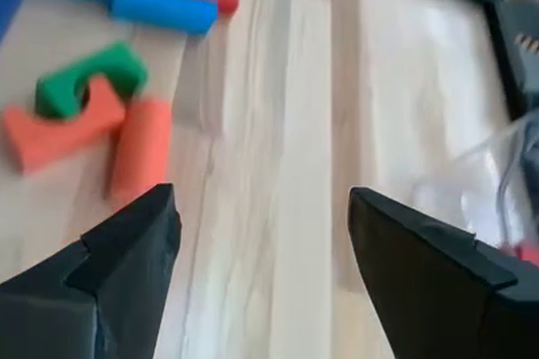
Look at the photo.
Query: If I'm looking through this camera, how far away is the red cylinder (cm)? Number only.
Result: 24.9
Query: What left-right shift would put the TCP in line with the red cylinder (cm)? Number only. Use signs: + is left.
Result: +6.1
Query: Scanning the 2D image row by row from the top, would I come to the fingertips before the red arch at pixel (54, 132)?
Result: no
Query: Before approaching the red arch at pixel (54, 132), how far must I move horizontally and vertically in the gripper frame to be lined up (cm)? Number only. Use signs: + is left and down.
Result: +10.3, +2.6
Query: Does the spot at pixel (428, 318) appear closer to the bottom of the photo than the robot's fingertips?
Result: yes
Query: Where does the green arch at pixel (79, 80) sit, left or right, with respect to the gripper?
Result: left
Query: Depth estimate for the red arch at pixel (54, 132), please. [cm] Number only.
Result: 23.0
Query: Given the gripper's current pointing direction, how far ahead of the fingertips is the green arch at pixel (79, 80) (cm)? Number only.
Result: 15.3
